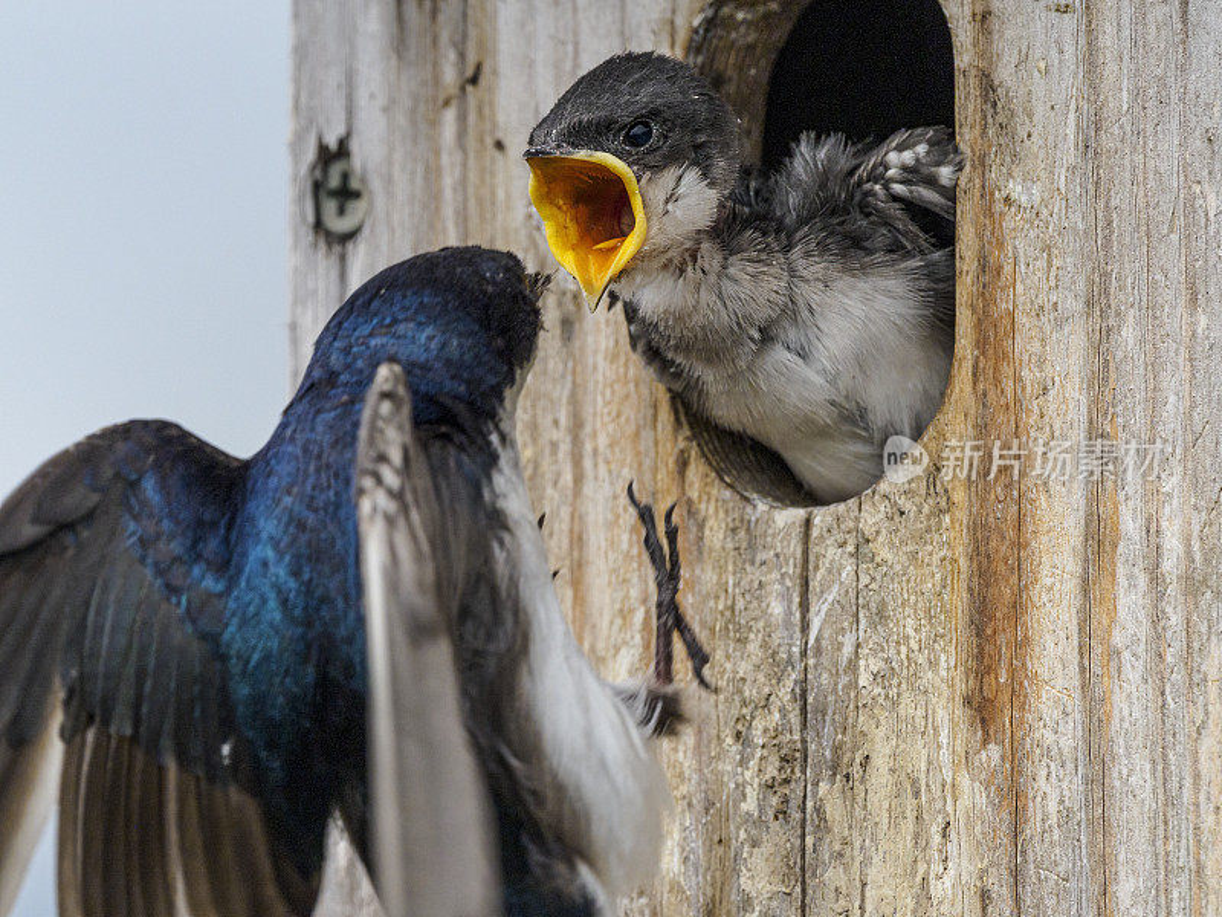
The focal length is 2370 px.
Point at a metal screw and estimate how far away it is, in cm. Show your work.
Position in the image: (338, 193)
Edges: (339, 141), (342, 239)
Size in the image = sqrt((342 - 339)^2 + (239 - 141)^2) = 98 px
Real size ≈ 1.3 cm
Depth = focal length * real size / size in the image = 2370 * 1.3 / 98 = 31.4 cm
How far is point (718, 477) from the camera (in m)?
0.282
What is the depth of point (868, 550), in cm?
26.6
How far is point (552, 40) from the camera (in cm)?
29.5
